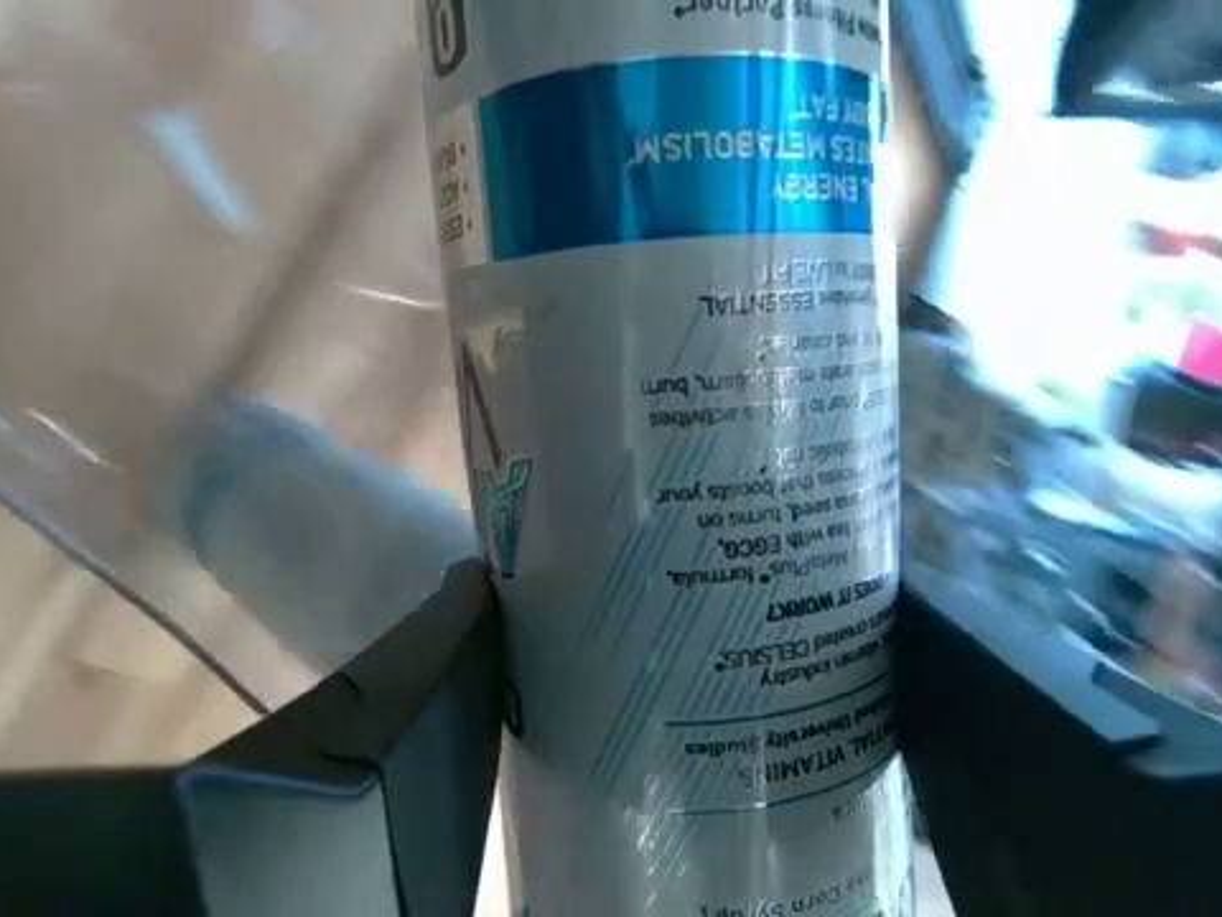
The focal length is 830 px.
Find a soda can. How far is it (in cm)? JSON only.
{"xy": [665, 436], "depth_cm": 8.4}
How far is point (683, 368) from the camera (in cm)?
8.3
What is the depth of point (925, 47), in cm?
55.7
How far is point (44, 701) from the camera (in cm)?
26.2
